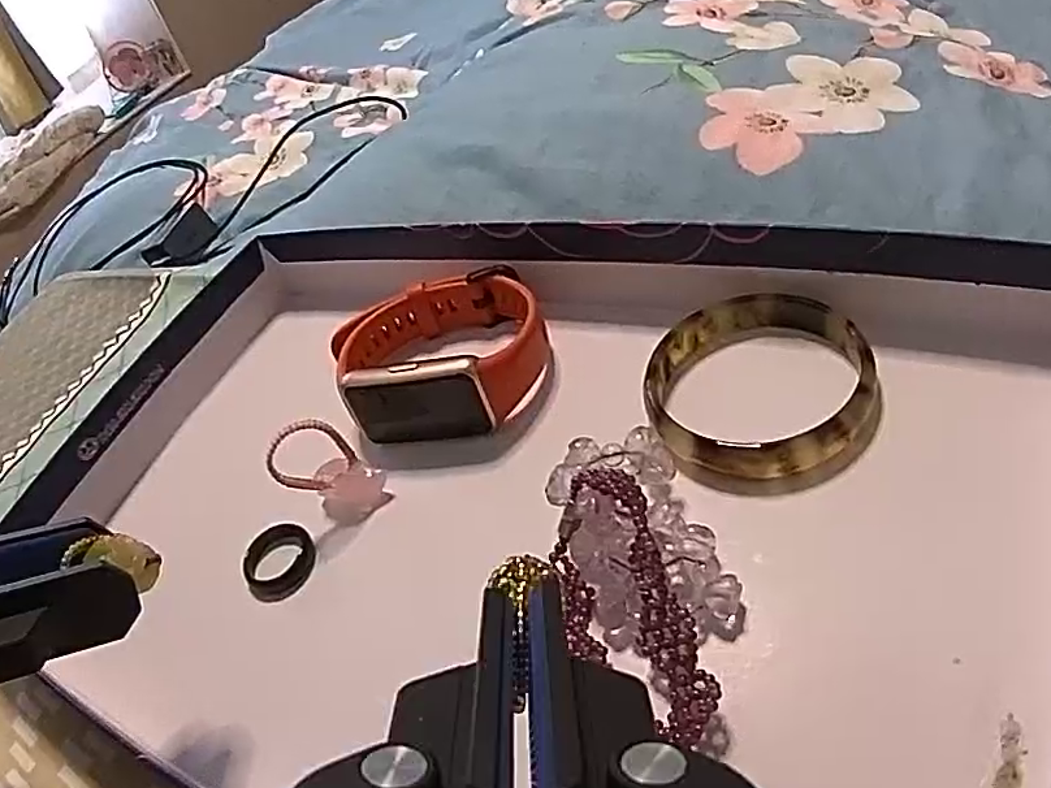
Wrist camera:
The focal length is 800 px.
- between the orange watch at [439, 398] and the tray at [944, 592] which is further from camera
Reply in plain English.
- I think the orange watch.
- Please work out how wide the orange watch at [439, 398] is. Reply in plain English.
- My estimate is 62 millimeters.
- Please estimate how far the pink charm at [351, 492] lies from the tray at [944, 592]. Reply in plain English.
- They're about 155 millimeters apart.
